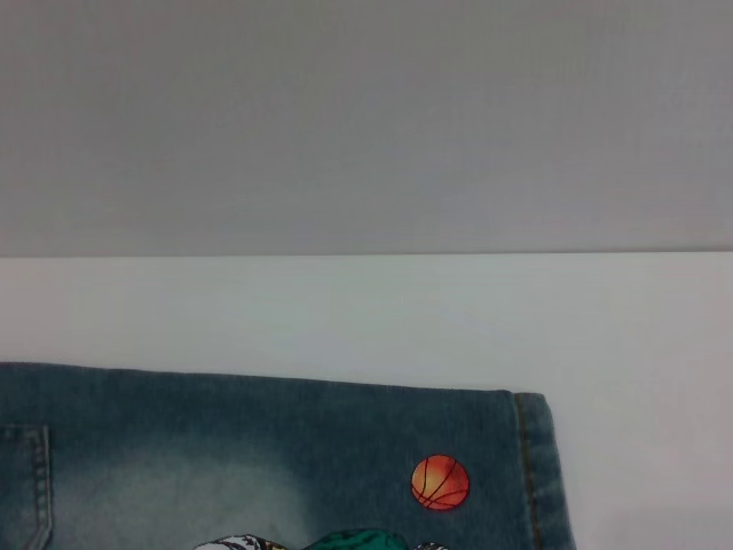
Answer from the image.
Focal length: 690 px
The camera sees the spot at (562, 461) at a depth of 362 millimeters.
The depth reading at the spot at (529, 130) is 357 millimeters.
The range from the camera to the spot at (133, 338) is 431 millimeters.
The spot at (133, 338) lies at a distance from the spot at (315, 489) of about 153 millimeters.
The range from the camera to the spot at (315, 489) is 369 millimeters.
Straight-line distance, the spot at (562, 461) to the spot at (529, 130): 172 millimeters.
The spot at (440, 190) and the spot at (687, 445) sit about 188 millimeters from each other.
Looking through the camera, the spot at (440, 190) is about 398 millimeters away.
